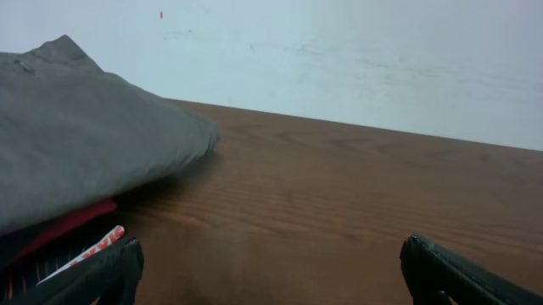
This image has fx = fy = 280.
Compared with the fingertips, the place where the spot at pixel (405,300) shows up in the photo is lower.
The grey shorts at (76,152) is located 187 millimetres from the end effector's fingertips.
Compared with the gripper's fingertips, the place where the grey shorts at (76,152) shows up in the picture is higher.
